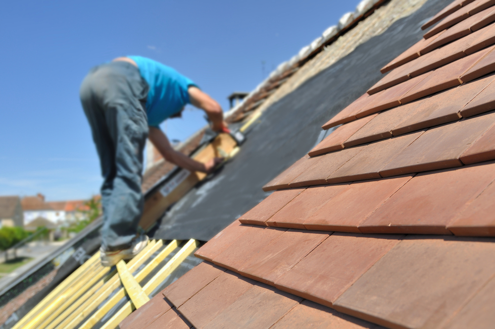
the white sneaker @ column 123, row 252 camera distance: 2.00 m.
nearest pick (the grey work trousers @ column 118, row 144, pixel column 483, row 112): Pixel column 483, row 112.
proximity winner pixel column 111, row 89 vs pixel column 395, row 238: Pixel column 395, row 238.
